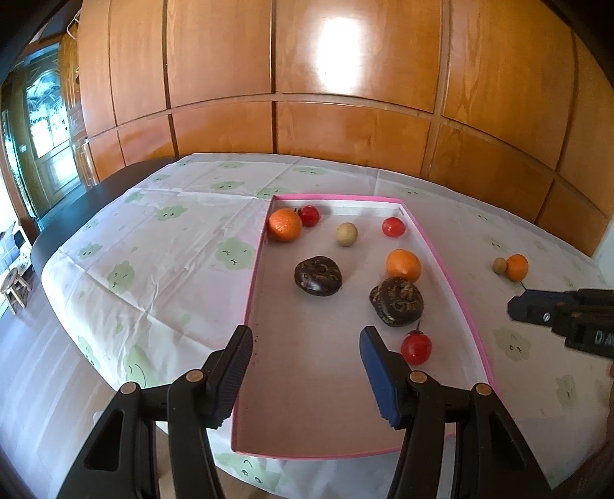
In terms of distance to the camera, between point x=296, y=381 and point x=459, y=233 the larger belongs to point x=459, y=233.
Weighing point x=304, y=441 against point x=462, y=225 for camera distance, the nearer is point x=304, y=441.
Of the two, point x=396, y=94 and point x=421, y=324, the farther is point x=396, y=94.
